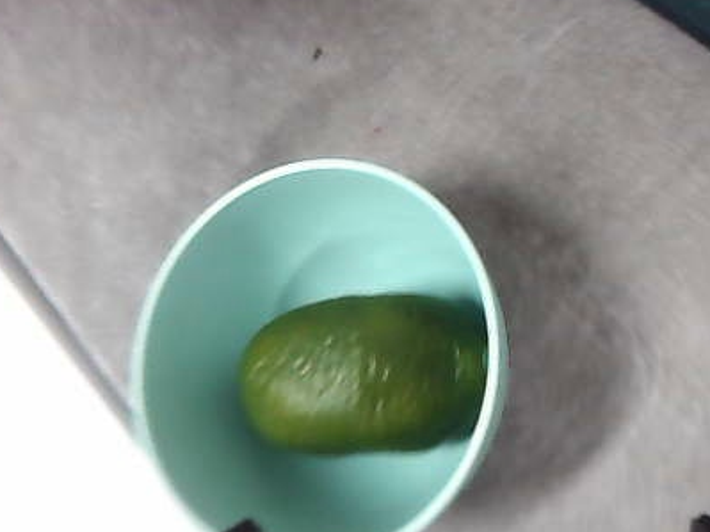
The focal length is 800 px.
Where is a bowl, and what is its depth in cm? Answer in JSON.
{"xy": [330, 228], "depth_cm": 26.8}
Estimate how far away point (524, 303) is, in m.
0.271
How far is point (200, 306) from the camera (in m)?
0.260
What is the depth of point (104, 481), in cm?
31.9
